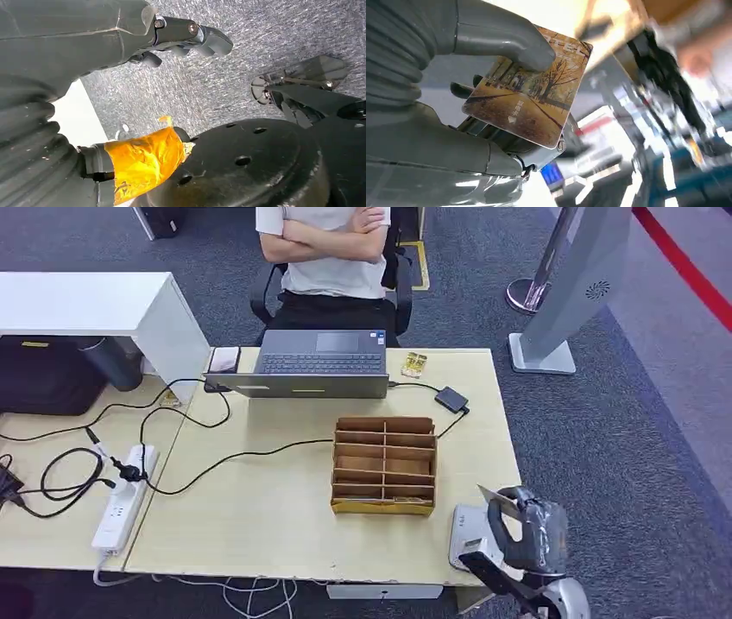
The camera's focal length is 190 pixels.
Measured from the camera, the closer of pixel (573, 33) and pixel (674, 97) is pixel (573, 33).
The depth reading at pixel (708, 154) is one hundred sixty-two centimetres.
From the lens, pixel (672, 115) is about one hundred fifty-seven centimetres away.
